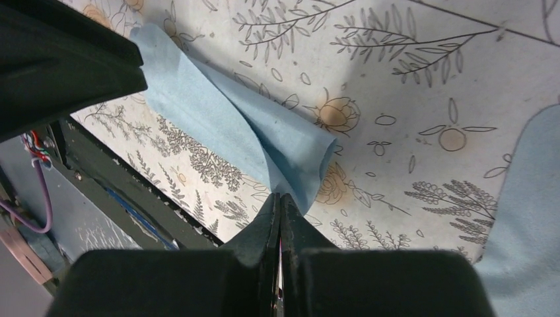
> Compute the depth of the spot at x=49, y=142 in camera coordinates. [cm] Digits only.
33.4
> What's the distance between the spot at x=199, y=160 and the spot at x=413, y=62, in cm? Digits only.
15.1
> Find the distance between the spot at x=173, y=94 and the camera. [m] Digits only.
0.174
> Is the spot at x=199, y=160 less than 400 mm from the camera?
yes
